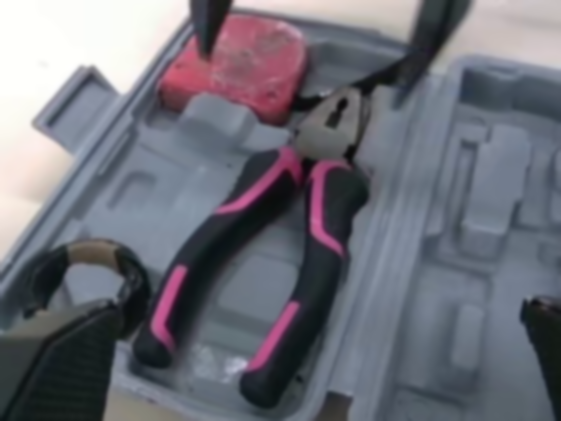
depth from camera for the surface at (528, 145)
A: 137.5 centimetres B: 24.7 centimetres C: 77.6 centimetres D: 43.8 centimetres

B: 24.7 centimetres

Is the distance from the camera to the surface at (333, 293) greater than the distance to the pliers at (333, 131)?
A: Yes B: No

B: No

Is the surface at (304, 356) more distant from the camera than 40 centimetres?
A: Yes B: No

B: No

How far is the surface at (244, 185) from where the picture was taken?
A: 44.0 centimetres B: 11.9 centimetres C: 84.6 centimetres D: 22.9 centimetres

D: 22.9 centimetres

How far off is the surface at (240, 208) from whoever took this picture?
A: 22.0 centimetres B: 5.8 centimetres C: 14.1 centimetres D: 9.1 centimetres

A: 22.0 centimetres

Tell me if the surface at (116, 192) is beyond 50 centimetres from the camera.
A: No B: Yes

A: No

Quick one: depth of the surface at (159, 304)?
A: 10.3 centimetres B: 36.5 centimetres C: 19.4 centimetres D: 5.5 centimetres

C: 19.4 centimetres

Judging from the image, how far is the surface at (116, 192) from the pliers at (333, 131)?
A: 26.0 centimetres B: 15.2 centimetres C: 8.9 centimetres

C: 8.9 centimetres

